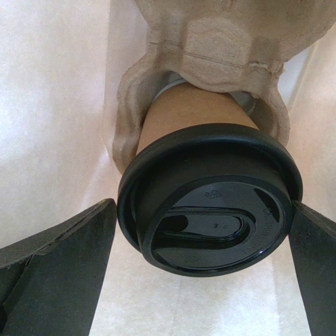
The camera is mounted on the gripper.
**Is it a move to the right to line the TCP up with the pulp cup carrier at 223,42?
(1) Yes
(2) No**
(1) Yes

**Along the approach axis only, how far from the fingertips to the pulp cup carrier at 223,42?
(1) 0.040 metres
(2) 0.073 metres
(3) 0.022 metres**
(2) 0.073 metres

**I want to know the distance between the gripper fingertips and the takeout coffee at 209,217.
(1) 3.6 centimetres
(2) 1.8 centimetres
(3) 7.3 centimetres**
(2) 1.8 centimetres

